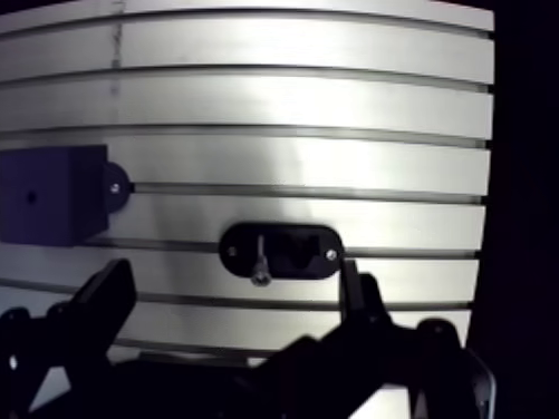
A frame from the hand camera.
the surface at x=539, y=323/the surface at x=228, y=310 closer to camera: The surface at x=228, y=310.
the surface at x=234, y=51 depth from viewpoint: 33.4 cm.
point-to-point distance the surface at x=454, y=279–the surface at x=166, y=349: 27.6 cm.
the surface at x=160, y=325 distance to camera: 37.8 cm.
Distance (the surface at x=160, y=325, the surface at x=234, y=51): 25.3 cm.
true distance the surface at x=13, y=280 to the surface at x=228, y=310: 23.3 cm.
